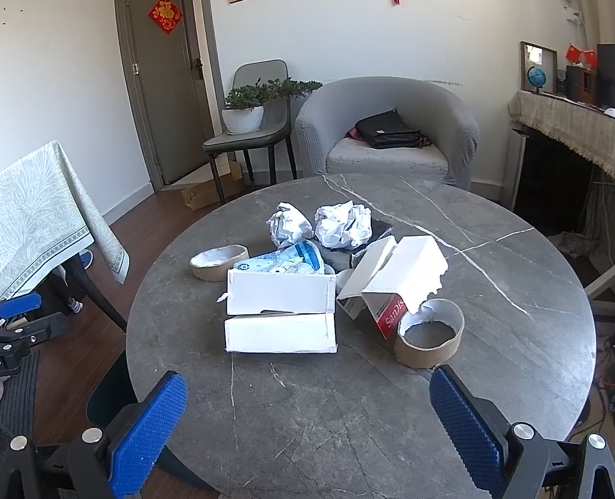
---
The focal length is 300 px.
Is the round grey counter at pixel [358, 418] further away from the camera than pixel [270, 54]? no
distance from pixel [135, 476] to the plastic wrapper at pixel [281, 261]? around 21.2 centimetres
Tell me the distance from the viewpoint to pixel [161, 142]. around 225.0 centimetres
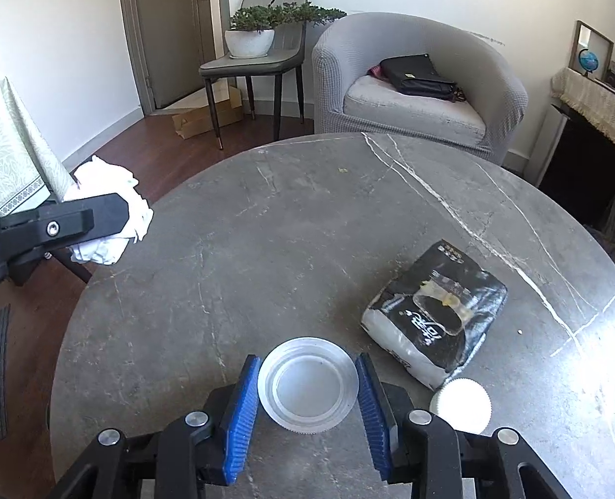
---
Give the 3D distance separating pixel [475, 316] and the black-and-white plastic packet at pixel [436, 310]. around 2.1 centimetres
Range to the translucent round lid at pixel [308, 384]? around 10.3 centimetres
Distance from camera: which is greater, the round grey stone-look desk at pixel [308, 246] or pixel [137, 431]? the round grey stone-look desk at pixel [308, 246]
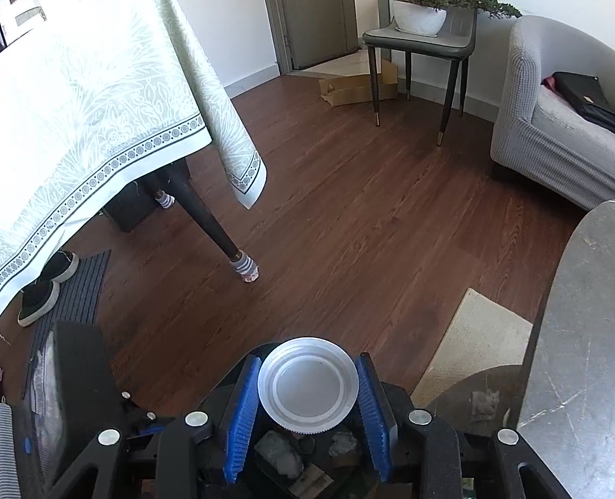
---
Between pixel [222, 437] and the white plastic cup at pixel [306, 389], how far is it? around 4.5 centimetres
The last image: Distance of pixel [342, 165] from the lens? around 106.8 centimetres
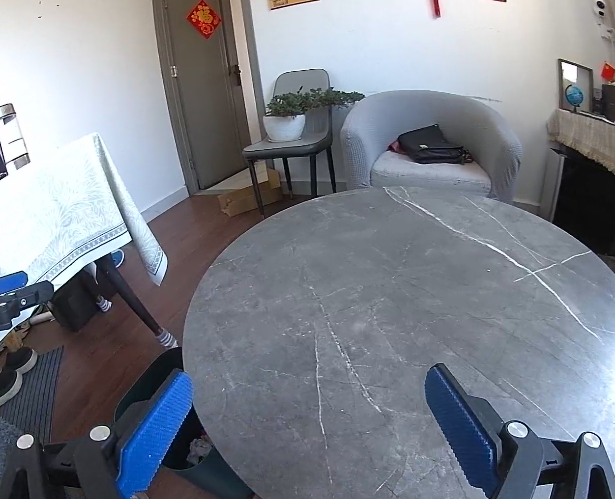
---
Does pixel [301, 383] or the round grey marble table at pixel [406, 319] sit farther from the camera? the round grey marble table at pixel [406, 319]
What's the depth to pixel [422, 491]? around 10.7 centimetres
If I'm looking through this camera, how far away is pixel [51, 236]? around 47.8 centimetres
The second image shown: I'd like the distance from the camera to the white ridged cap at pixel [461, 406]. around 11.3 centimetres
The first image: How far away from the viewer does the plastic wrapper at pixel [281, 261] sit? around 26.0 centimetres
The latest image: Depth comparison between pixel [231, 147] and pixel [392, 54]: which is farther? pixel [231, 147]
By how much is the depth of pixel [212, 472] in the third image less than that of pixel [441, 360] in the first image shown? 12.2 centimetres
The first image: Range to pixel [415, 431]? around 14.3 centimetres
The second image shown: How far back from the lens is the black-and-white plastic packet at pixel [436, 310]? around 13.1 centimetres
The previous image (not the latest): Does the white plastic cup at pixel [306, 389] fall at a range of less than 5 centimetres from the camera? no
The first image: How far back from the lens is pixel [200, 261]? around 29.8 centimetres
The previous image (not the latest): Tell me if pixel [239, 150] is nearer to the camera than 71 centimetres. yes
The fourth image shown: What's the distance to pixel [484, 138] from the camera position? around 104.0 centimetres
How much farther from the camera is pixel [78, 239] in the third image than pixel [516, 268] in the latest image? 80.7 centimetres
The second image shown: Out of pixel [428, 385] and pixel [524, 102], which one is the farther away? pixel [524, 102]
